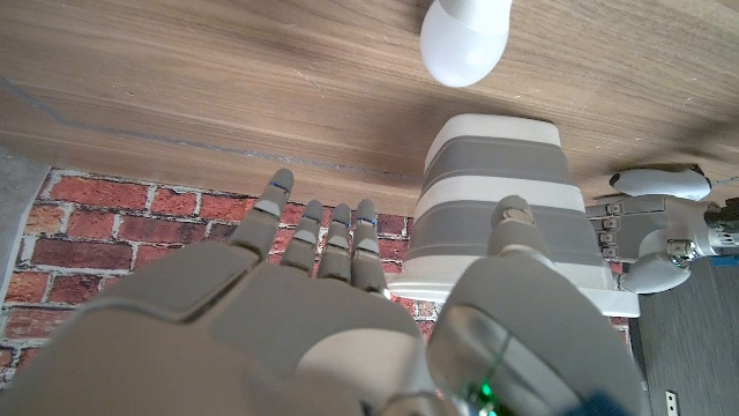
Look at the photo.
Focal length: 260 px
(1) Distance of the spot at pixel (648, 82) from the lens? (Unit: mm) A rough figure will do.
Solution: 248mm
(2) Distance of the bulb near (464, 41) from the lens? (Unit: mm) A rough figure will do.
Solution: 164mm
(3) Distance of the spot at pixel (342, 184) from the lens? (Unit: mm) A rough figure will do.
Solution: 557mm
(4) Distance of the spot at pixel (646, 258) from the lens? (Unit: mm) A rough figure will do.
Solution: 381mm
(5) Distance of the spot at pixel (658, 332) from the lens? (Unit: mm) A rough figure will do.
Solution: 1580mm
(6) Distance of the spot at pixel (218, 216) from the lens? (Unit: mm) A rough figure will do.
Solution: 671mm
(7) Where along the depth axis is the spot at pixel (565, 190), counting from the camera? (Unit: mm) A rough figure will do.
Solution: 270mm
